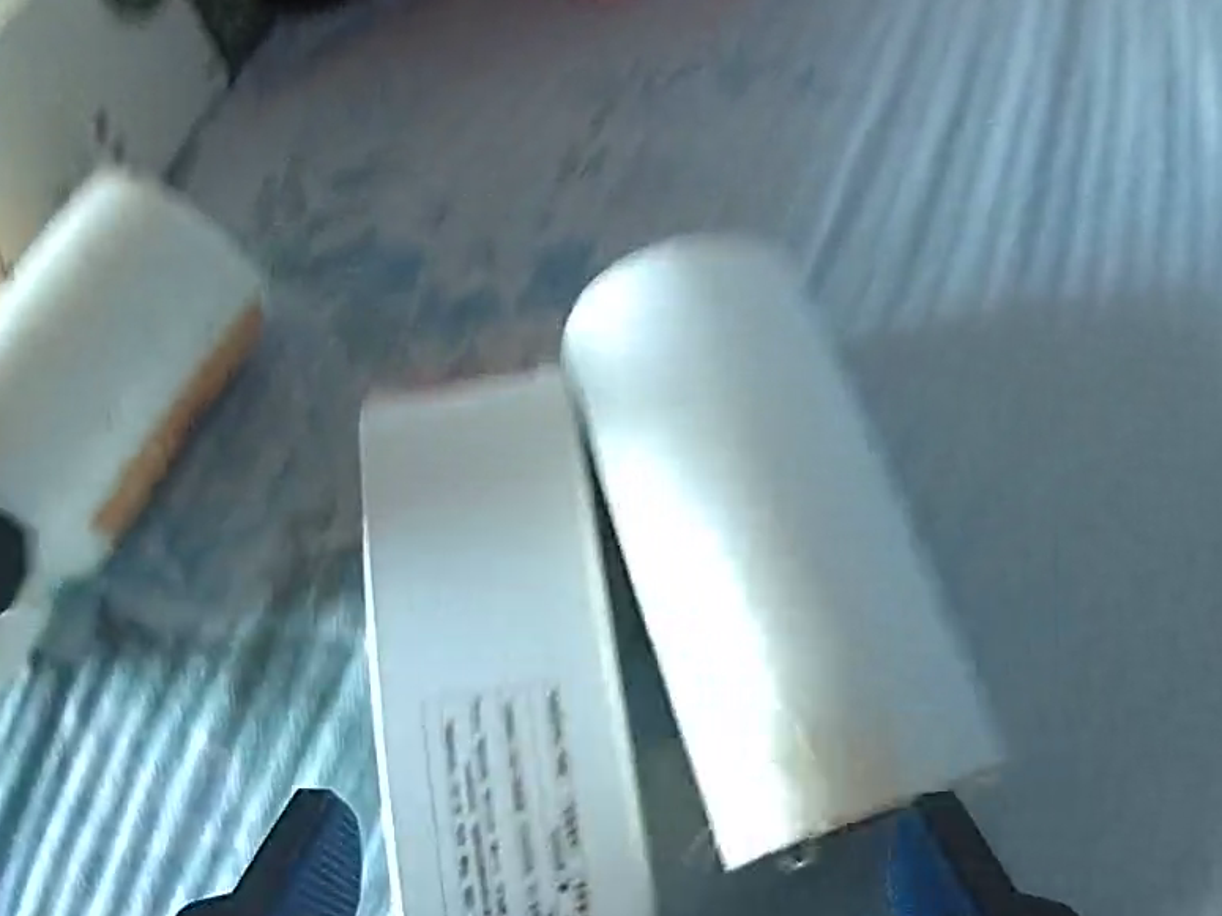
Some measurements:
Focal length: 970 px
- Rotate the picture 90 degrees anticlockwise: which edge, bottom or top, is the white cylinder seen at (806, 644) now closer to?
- Top
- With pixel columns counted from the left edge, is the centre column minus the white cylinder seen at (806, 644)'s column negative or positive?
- Negative
